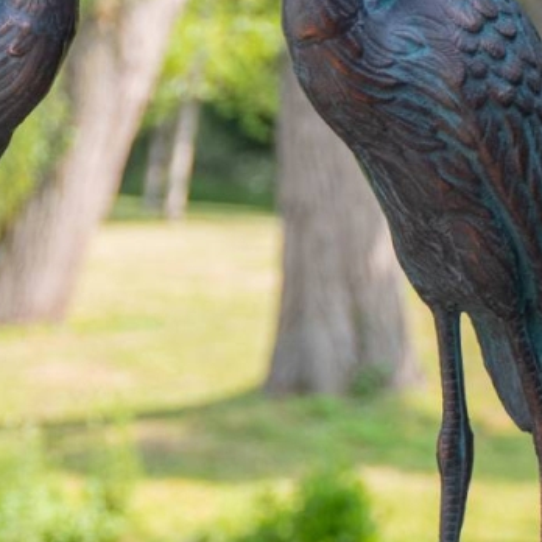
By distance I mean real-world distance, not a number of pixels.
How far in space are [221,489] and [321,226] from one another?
277 centimetres

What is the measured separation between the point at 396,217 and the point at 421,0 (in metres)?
0.32

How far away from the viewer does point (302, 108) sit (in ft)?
43.6

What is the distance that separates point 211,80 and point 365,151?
23.7 metres

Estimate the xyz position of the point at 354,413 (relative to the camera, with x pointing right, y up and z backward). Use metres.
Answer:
(0.63, -1.09, -13.53)

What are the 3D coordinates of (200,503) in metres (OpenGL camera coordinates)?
(-0.46, -1.50, -11.34)

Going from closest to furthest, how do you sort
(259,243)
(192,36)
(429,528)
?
(429,528) → (192,36) → (259,243)

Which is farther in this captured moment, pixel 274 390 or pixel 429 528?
pixel 274 390

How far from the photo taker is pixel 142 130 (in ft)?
115

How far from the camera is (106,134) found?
1529cm

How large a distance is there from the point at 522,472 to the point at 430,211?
10.3 m

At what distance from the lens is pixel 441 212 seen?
2593 mm

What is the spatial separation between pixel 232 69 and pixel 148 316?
293 inches

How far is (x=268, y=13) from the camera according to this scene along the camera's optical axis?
2208cm

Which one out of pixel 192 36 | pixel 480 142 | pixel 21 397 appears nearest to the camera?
pixel 480 142

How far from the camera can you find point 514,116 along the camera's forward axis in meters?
2.58

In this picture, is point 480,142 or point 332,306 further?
point 332,306

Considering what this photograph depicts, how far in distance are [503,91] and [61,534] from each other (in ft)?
26.6

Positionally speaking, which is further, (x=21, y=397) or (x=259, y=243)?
(x=259, y=243)

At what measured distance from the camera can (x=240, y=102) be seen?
1118 inches

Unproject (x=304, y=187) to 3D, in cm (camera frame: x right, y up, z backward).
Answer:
(26, 64, -1373)

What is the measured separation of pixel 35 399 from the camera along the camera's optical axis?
13.9m

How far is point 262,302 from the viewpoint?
18.7 metres
